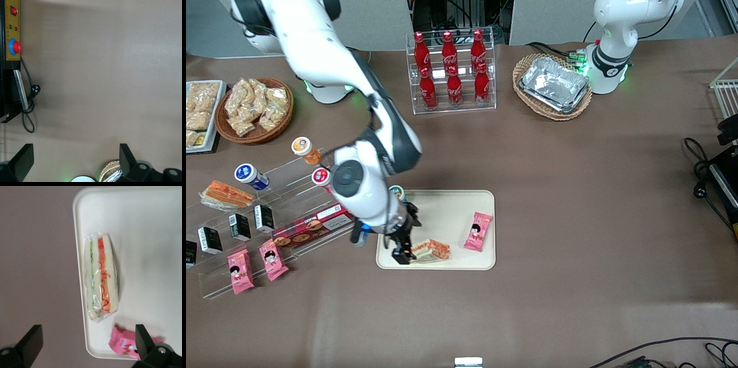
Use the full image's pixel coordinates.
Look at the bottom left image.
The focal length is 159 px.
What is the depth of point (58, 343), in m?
0.40
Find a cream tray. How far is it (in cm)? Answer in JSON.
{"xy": [152, 255], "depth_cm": 30.2}
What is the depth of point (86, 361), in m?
0.41
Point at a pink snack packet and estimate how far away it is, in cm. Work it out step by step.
Pixel: (125, 344)
Opposite edges: (123, 354), (130, 331)
Size in the image = √((130 − 123)² + (354 − 331)²) = 24 px
Physical size ≈ 5.1 cm
Distance = focal length × physical size / size in the image = 159 × 5.1 / 24 = 33.8 cm
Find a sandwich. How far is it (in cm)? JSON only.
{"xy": [101, 277], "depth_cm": 28.5}
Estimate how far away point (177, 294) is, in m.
0.32
